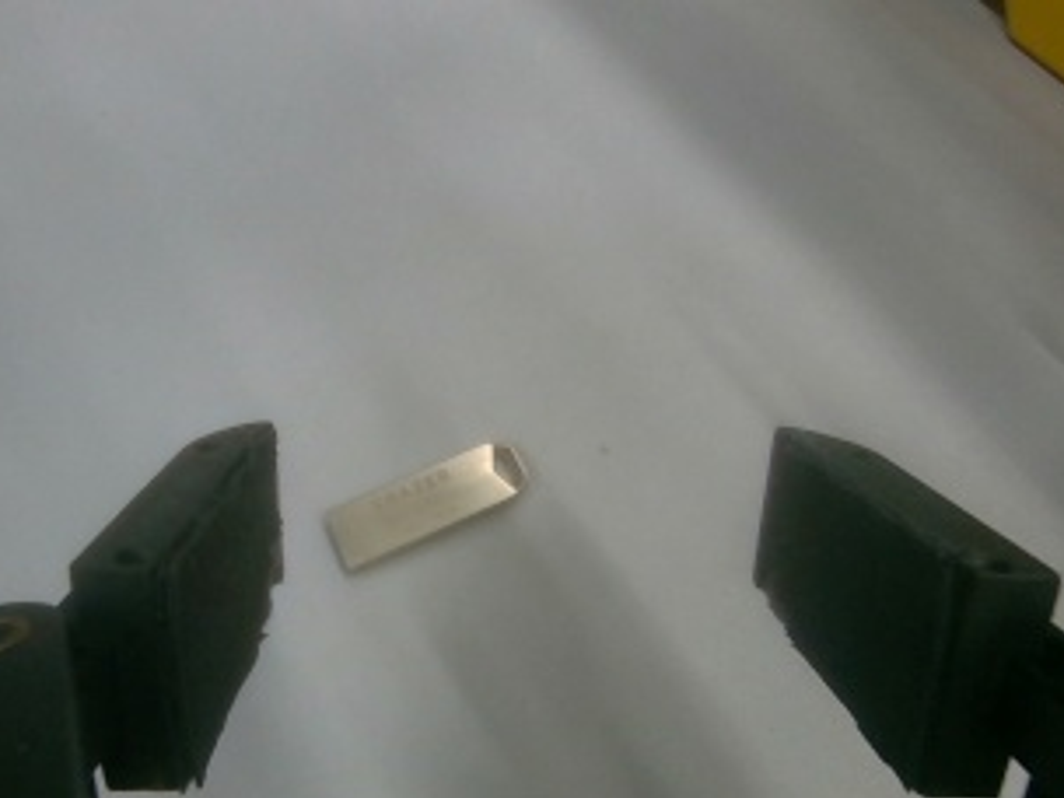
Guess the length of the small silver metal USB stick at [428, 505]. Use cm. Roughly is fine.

around 4 cm

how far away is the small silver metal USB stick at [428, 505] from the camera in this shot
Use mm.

around 145 mm

